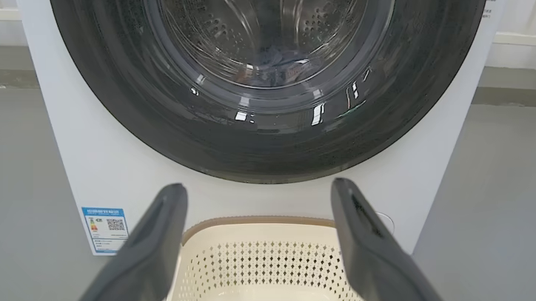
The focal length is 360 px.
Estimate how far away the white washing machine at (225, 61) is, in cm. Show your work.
Actual size ≈ 56.2 cm
Edges: (33, 61), (483, 61)
Size in the image = 483 − 33 = 450 px
Depth = focal length × actual size ÷ size in the image = 360 × 56.2 ÷ 450 = 45.0 cm
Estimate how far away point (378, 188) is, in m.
0.556
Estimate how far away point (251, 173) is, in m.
0.485
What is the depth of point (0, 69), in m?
0.990
